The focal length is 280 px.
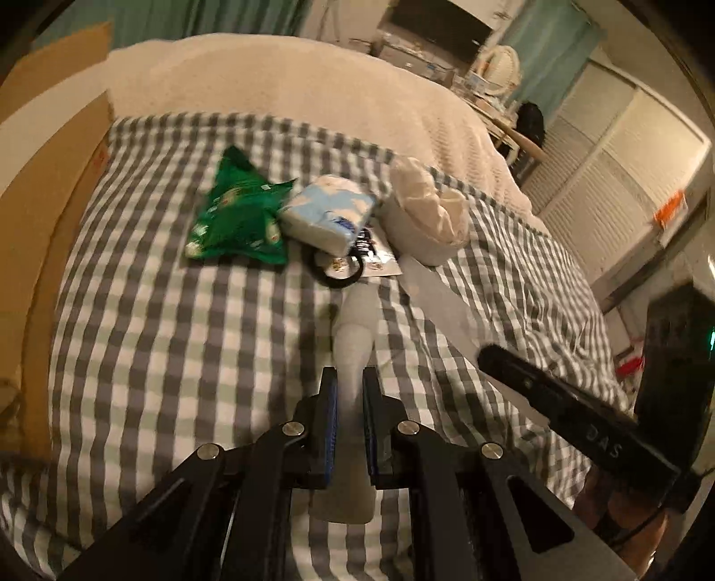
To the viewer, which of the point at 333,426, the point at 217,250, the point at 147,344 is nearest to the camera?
the point at 333,426

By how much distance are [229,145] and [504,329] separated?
0.296m

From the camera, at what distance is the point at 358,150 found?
24.2 centimetres

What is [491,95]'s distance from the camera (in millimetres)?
1464

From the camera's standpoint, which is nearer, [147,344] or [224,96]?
[147,344]

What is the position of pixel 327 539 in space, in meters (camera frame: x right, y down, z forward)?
(-0.009, 0.110, 0.095)

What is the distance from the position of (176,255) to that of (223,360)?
0.072 m

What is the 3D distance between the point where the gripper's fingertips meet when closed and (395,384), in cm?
3.8

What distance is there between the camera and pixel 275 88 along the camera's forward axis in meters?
0.234

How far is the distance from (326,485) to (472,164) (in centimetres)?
42.2

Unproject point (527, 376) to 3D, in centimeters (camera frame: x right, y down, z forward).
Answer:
(8.7, 3.4, 10.9)

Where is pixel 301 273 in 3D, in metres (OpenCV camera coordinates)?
(-0.029, -0.021, 0.173)

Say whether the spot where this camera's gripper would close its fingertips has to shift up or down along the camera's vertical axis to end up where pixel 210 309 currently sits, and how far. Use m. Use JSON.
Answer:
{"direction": "up", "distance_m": 0.033}

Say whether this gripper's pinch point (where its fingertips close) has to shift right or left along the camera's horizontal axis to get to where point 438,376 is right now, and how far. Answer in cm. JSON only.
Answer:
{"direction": "right", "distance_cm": 5.9}

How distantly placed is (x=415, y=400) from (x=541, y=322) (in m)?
0.200

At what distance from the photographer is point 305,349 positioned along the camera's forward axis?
15.0 cm

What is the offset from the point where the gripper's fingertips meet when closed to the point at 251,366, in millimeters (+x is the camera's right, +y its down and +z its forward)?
(-48, -4, 1)

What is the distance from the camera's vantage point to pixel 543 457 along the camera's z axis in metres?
0.137

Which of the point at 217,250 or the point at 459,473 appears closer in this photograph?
the point at 459,473

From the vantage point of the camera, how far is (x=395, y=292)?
190 millimetres

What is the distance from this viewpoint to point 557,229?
165.9 centimetres

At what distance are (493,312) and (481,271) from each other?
0.042m

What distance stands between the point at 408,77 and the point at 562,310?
0.491 metres

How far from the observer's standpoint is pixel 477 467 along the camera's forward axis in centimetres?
6.1

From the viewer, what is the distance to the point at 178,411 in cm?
10.1

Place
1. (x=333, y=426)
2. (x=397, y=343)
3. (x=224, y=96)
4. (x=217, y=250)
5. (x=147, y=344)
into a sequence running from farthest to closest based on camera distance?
1. (x=224, y=96)
2. (x=397, y=343)
3. (x=217, y=250)
4. (x=147, y=344)
5. (x=333, y=426)

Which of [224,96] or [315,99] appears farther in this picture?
[315,99]
